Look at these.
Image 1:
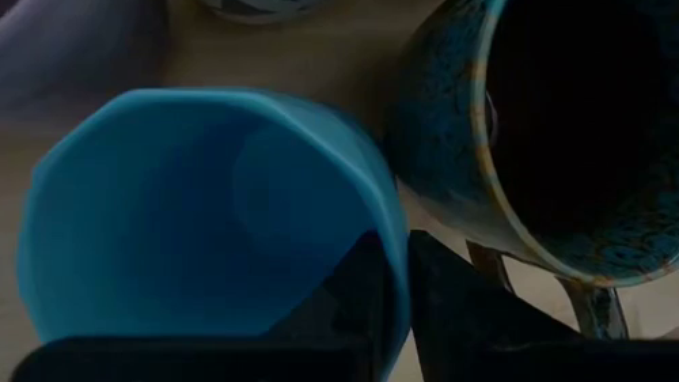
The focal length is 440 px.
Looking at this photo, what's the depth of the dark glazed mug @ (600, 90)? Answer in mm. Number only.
174
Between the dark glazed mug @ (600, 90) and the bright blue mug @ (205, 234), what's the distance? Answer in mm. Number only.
166
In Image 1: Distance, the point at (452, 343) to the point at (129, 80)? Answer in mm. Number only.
133
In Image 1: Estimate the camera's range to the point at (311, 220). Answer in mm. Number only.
170
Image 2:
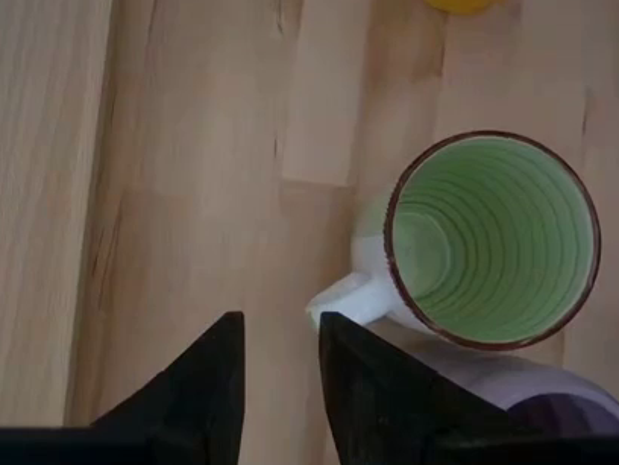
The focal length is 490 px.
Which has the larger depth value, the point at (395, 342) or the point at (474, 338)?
point at (395, 342)
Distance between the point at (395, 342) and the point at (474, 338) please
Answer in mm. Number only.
100
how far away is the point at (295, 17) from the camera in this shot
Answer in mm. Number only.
310
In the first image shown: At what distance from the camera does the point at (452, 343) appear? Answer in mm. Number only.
69
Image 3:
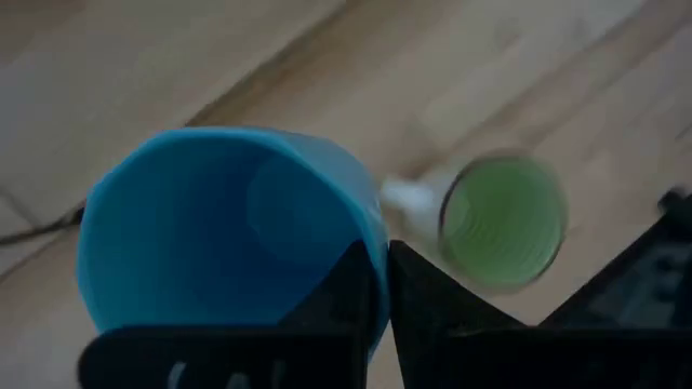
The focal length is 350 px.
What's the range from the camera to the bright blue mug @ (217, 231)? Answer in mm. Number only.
146
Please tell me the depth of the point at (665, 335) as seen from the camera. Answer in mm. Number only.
35
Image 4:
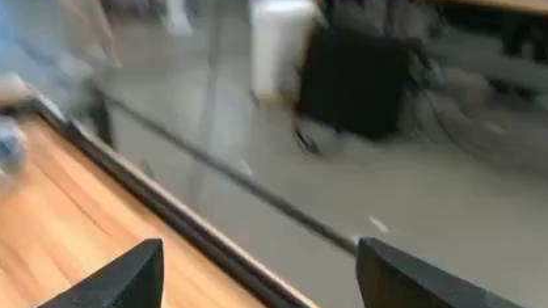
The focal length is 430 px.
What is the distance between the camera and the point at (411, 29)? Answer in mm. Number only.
2713
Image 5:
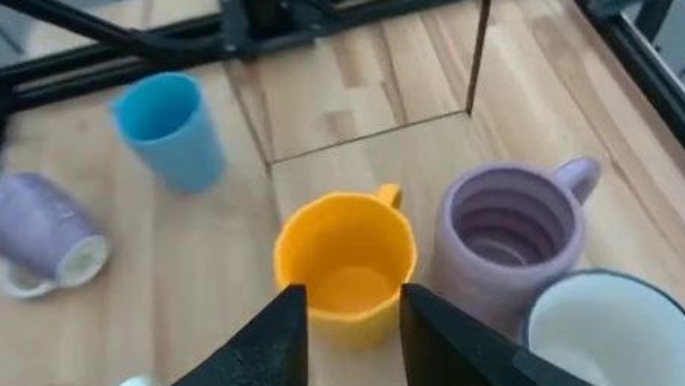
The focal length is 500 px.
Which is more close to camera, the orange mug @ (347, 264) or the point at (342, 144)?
orange mug @ (347, 264)
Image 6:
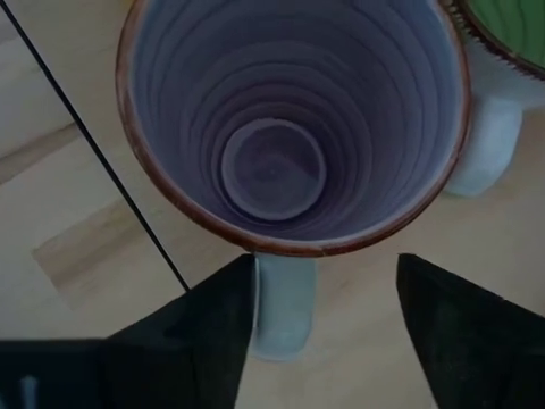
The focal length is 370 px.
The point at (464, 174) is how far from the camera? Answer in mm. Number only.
201
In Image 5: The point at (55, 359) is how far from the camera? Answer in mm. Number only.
439
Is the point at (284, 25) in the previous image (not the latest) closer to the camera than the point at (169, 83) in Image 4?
yes
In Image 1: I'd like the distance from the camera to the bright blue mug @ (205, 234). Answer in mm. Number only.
158
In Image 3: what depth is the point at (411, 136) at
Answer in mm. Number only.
311
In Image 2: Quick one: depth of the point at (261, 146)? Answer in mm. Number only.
298
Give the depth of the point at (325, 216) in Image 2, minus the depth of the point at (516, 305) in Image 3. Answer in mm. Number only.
-46
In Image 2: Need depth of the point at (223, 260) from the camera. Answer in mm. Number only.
287
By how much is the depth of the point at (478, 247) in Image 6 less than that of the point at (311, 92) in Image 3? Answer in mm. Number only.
53
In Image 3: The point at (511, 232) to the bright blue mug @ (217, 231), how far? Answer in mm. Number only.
210
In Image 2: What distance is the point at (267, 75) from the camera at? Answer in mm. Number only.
303
